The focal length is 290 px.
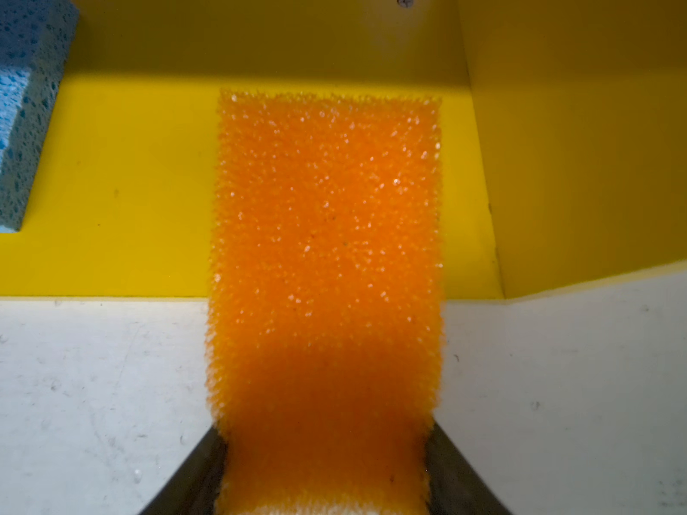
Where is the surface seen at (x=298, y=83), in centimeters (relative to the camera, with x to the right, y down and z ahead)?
(-2.4, -8.5, 14.9)

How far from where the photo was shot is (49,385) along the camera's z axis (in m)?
0.113

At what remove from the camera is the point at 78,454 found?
0.109 m

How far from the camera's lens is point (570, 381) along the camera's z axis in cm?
13.9

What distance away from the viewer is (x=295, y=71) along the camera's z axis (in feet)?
0.492

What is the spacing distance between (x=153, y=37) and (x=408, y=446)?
8.12 inches

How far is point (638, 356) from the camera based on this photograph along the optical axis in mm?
146

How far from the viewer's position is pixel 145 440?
11.3cm

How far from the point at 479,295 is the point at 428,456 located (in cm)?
7.3

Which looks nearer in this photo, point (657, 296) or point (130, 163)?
point (130, 163)

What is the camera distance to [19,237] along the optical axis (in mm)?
115

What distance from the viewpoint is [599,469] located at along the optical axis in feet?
0.431

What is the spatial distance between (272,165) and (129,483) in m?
0.128

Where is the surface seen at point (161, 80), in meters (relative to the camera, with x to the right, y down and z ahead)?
(-0.093, -0.084, 0.140)

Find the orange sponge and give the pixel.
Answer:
(325, 267)

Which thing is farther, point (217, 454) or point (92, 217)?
point (92, 217)

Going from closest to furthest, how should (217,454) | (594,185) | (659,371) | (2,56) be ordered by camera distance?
(217,454), (594,185), (2,56), (659,371)

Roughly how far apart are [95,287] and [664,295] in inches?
10.50
